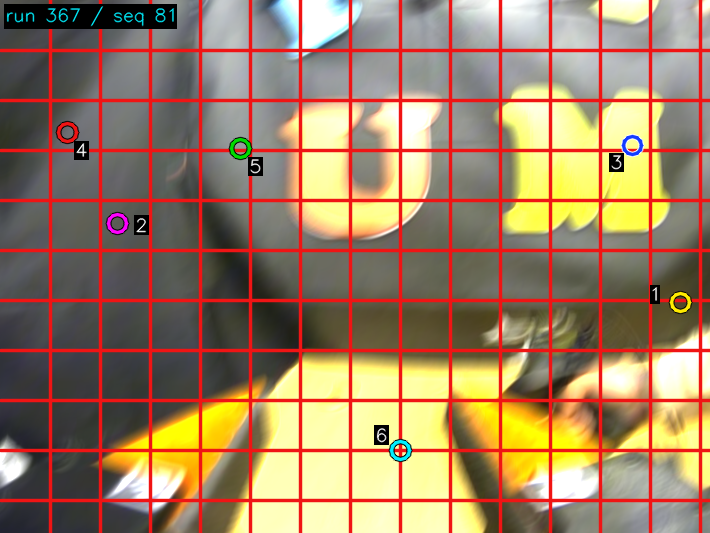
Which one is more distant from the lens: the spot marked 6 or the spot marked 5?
spot marked 5
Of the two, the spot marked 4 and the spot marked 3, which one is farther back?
spot marked 3
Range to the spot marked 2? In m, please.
0.622
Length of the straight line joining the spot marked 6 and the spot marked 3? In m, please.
0.796
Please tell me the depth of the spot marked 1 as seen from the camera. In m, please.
0.611
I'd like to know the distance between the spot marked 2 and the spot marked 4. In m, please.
0.234
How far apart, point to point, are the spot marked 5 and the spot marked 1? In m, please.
1.079
